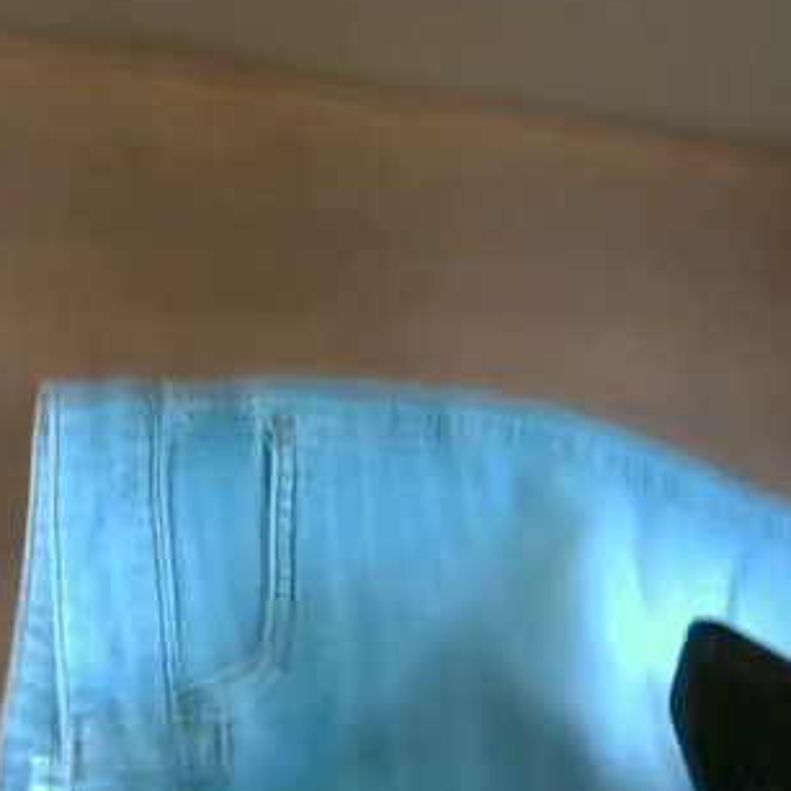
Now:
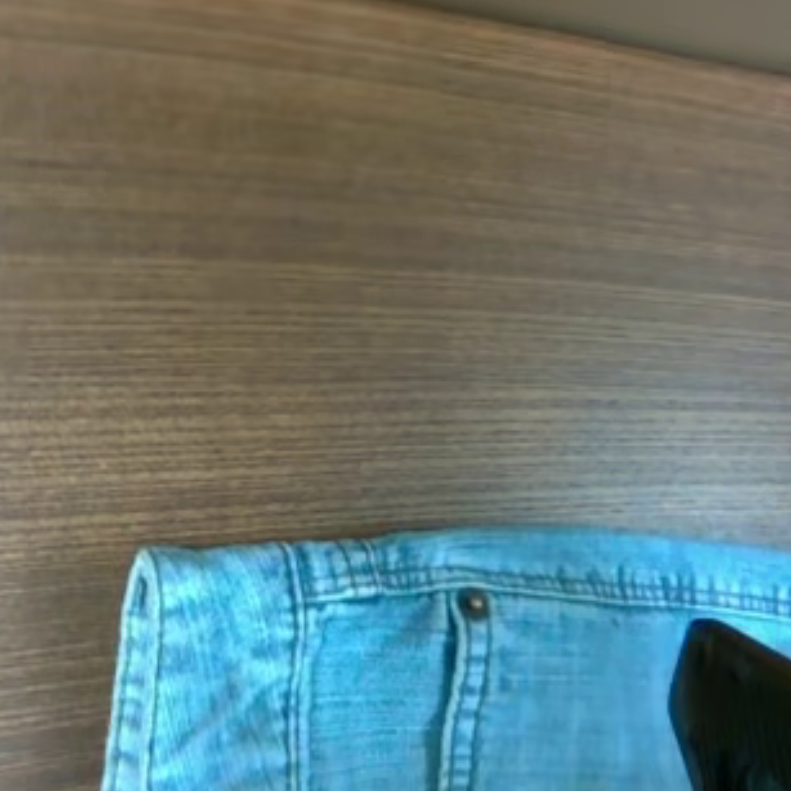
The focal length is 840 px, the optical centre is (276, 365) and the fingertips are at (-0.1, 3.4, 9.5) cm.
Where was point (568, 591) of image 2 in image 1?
[355, 420]
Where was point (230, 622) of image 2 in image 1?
[107, 436]
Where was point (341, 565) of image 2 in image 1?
[185, 393]
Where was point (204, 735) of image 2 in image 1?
[92, 513]
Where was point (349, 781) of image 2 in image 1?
[202, 549]
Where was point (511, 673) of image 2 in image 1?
[316, 473]
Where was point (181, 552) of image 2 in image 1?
[71, 382]
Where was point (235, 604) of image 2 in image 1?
[110, 424]
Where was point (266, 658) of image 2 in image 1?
[133, 461]
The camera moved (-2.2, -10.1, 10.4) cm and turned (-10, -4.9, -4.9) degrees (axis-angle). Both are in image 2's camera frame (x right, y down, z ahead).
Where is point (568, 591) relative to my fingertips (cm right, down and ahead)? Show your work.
Same point in image 1: (355, 420)
Lens distortion: small
With the camera's turn undone = (355, 420) rotated by (10, 4.9, 4.9) degrees = (430, 283)
Parallax in y = 283 - 591 = -308 px
Pixels from centre = 283 - 365 = -82 px
Depth = (focal length * move down - pixels from centre * move ahead) / parallax = (840 * (-10.1) - (-82) * 10.4) / (-308) = (-8484 - (-852.8)) / (-308) = -7631.2 / (-308) = 24.8 cm
Right of the camera = (x - centre x) * depth / focal length = (568 - 276) * 24.8 / 840 = 8.6 cm
Down from the camera = (y - centre y) * depth / focal length = (591 - 365) * 24.8 / 840 = 6.7 cm
From the fingertips = (right, down, depth) - fingertips = (8.6, 6.7, 24.8) - (-0.1, 3.4, 9.5) = (8.7, 3.3, 15.3) cm
Would the fingertips close on that exact spot? no
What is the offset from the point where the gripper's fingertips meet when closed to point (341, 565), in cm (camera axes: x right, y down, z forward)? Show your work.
Same point in image 1: (185, 393)
Lens distortion: small
With the camera's turn undone = (185, 393) rotated by (10, 4.9, 4.9) degrees = (261, 241)
Parallax in y = 241 - 565 = -324 px
Pixels from centre = 241 - 365 = -124 px
Depth = (focal length * move down - pixels from centre * move ahead) / parallax = (840 * (-10.1) - (-124) * 10.4) / (-324) = (-8484 - (-1289.6)) / (-324) = -7194.4 / (-324) = 22.2 cm
Right of the camera = (x - centre x) * depth / focal length = (341 - 276) * 22.2 / 840 = 1.7 cm
Down from the camera = (y - centre y) * depth / focal length = (565 - 365) * 22.2 / 840 = 5.3 cm
From the fingertips = (right, down, depth) - fingertips = (1.7, 5.3, 22.2) - (-0.1, 3.4, 9.5) = (1.8, 1.9, 12.7) cm
Would the fingertips close on that exact spot? no
